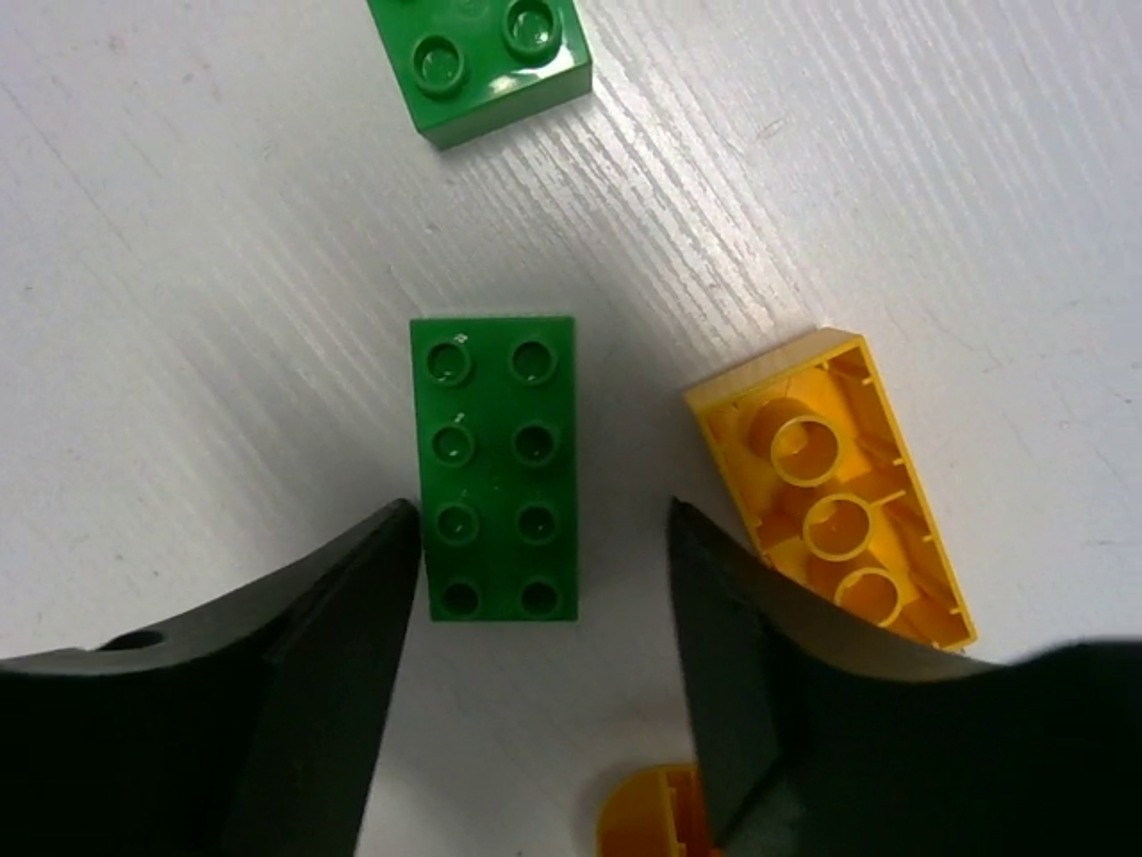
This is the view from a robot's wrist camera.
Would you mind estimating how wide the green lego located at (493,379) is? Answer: roughly 3.0 cm
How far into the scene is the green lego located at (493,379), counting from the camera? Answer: roughly 13.2 cm
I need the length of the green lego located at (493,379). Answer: roughly 6.1 cm
